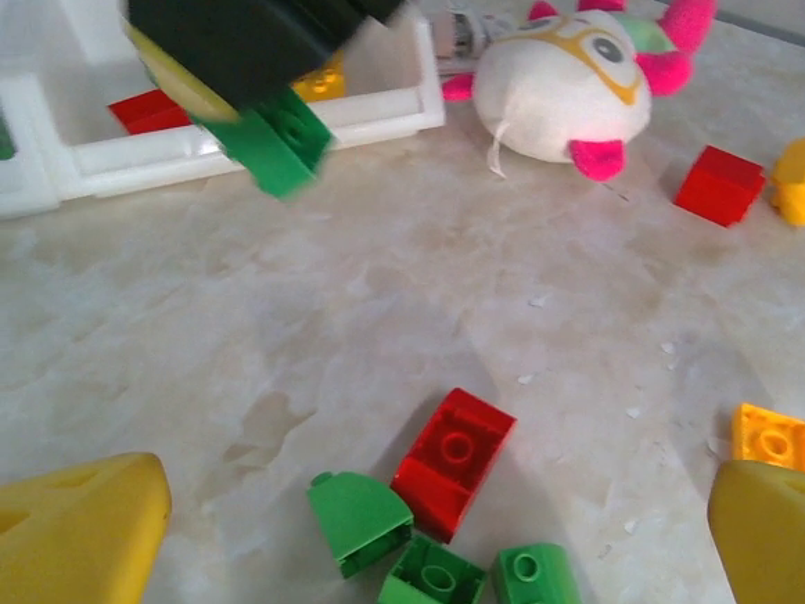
**Question:** Which horizontal direction in the frame should the gripper slide to get away from the yellow lego at x=798, y=172?
**Answer:** left

**Question:** Is the red lego at x=445, y=468 situated within 90mm of the tips of the gripper's fingers, straight-line? Reply YES or NO.
**Answer:** NO

**Question:** Taking the yellow lego at x=798, y=172 as the reference, is the red lego at x=445, y=468 closer or farther from the camera's point of view?
**Answer:** closer

**Question:** To get the yellow lego at x=798, y=172 to the red lego at x=445, y=468, which way does it have to go in the frame: down or up?
**Answer:** down

